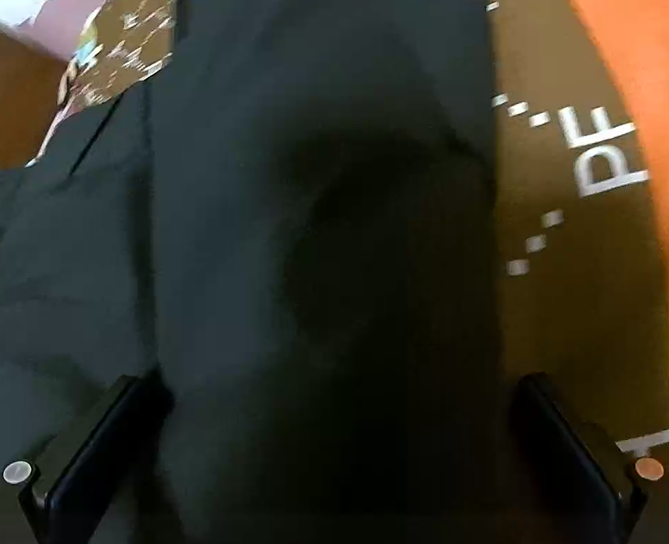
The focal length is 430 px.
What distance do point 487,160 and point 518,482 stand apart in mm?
91

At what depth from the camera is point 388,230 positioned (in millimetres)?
102

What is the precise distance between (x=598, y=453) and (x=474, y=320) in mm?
43

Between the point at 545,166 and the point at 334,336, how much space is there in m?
0.081

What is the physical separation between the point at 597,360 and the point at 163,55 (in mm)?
470

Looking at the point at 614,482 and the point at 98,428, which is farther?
the point at 98,428

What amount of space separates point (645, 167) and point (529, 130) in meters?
0.040

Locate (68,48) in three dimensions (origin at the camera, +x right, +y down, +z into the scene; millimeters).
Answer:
(-886, -733, 1083)

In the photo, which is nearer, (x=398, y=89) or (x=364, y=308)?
(x=364, y=308)

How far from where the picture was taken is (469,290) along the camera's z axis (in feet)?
0.329

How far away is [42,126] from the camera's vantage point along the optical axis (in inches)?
40.07

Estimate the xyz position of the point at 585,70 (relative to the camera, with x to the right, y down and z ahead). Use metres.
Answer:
(0.085, -0.067, 0.115)

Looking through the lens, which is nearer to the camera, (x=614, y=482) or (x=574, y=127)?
(x=614, y=482)

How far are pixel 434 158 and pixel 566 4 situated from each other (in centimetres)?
9.6

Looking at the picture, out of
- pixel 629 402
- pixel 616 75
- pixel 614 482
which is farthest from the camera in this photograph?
pixel 616 75

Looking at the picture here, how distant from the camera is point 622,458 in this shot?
6.6 centimetres

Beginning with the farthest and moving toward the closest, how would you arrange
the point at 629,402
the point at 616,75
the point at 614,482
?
the point at 616,75, the point at 629,402, the point at 614,482

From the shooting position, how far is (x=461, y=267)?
4.01 inches

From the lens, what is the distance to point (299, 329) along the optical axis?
0.093 metres

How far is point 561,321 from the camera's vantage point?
0.099m

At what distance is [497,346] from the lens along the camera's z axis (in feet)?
0.320

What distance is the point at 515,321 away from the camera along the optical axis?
107 millimetres

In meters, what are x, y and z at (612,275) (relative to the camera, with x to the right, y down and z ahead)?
(0.072, 0.001, 0.095)
